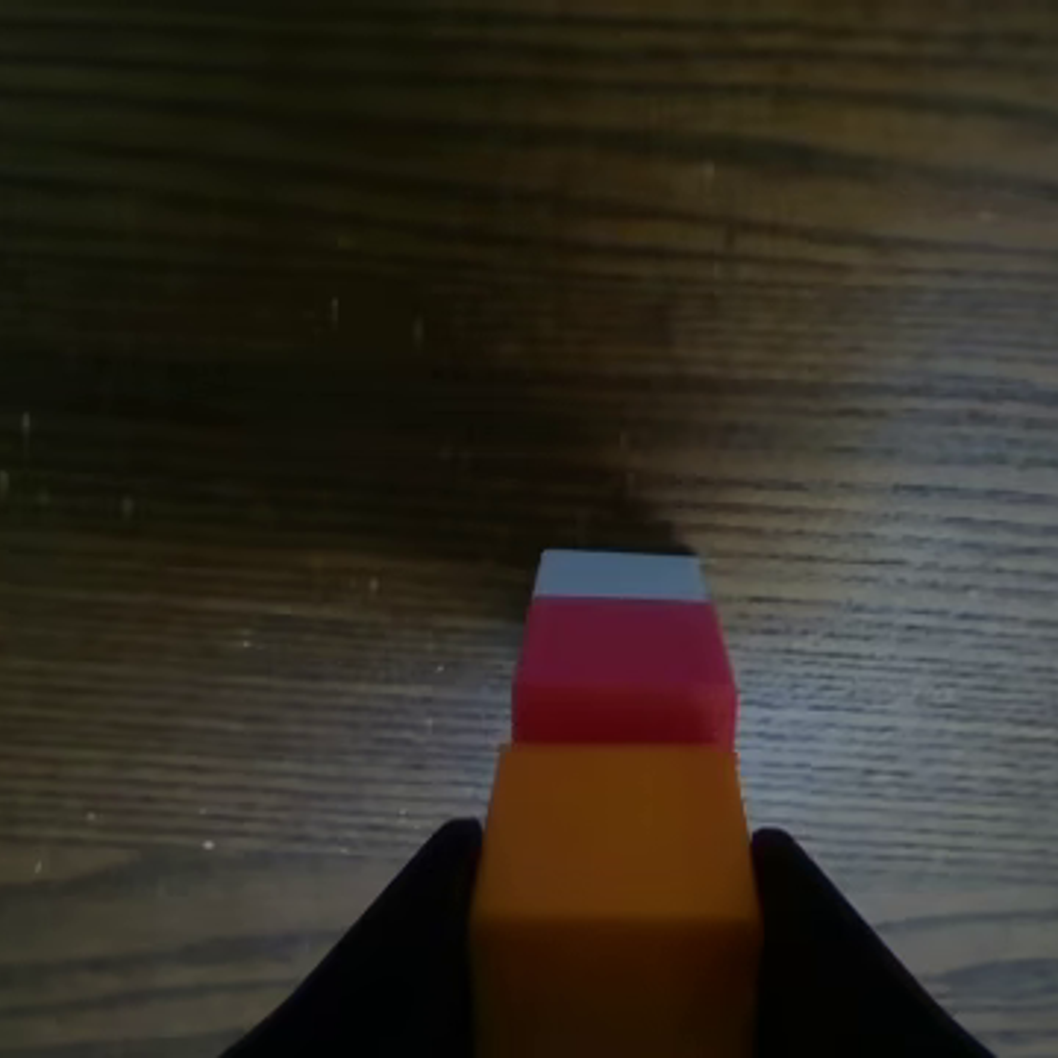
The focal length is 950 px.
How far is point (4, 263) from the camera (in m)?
0.146
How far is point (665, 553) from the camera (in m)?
0.158
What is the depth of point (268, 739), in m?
0.167
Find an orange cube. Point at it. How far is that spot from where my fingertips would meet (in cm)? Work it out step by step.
Where the fingertips would meet: pixel (606, 882), depth ≈ 9.7 cm
Orange cube: pixel (612, 894), depth ≈ 8.0 cm
Ahead = object depth − fingertip depth = 8.0 − 9.7 = -1.7 cm
Right of the fingertips ≈ 0.0 cm
Down from the fingertips ≈ -0.5 cm
Total distance = √(ahead² + right² + down²) = √((-1.7)² + 0.0² + (-0.5)²) = 1.8 cm
